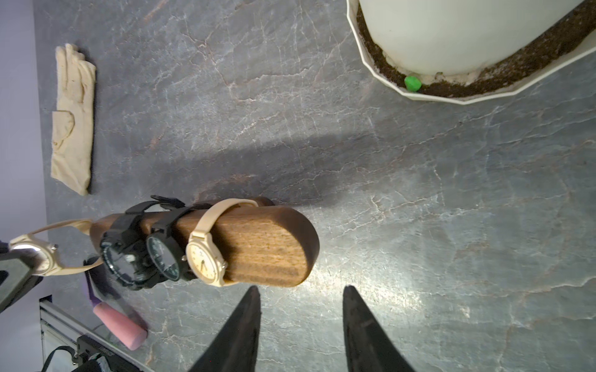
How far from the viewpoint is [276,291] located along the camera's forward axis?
0.766 feet

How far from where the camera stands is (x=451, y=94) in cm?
15.6

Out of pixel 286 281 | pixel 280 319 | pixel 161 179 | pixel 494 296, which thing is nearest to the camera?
pixel 286 281

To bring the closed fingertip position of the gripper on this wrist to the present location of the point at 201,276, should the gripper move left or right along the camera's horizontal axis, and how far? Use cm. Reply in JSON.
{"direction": "left", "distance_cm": 7.1}

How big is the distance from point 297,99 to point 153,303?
363mm

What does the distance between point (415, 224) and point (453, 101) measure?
3.58 inches

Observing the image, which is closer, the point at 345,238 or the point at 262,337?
the point at 345,238

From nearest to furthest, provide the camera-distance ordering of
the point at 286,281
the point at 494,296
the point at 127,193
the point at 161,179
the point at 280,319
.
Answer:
the point at 286,281
the point at 494,296
the point at 280,319
the point at 161,179
the point at 127,193

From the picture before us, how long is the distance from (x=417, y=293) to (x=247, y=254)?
146 mm

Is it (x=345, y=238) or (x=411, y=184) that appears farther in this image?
(x=345, y=238)

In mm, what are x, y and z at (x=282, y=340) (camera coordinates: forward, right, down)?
(233, -19, 167)

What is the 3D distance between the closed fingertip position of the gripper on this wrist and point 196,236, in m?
0.089

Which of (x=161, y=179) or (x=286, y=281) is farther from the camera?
(x=161, y=179)

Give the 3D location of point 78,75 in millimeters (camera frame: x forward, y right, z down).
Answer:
(364, -387, -172)

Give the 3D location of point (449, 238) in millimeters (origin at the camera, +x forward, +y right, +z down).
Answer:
(165, 119, 43)

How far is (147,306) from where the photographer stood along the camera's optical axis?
335 millimetres

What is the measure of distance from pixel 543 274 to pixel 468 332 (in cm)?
6.5

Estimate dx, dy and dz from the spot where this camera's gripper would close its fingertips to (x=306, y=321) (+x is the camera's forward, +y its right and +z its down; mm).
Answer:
(125, 7, 88)

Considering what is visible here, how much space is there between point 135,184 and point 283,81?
0.291 m

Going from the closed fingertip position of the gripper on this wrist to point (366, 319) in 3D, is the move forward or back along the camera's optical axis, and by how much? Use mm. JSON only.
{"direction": "back", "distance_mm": 20}

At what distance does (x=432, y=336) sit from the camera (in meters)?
0.173

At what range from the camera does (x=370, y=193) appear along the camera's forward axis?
188mm

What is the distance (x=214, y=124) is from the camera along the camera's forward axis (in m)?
0.258

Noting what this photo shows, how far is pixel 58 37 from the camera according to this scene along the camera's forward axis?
0.417 metres

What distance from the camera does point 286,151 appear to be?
0.220 meters

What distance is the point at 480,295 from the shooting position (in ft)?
0.521

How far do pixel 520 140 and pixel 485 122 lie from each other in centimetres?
2.3
